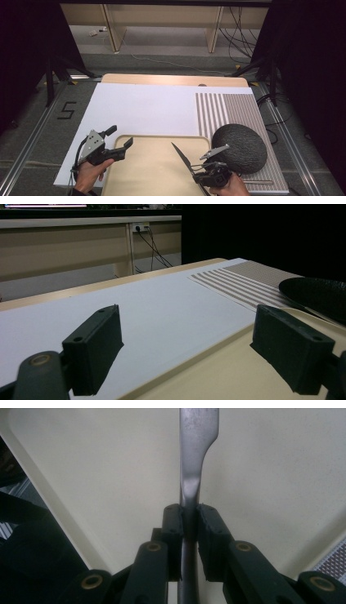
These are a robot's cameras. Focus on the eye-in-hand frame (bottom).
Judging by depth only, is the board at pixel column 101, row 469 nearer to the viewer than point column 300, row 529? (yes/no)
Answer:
no
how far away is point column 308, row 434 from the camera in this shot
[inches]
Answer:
5.2
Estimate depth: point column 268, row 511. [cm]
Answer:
13.1
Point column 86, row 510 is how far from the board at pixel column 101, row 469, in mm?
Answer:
45
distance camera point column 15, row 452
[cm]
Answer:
22.3
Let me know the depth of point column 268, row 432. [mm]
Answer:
140
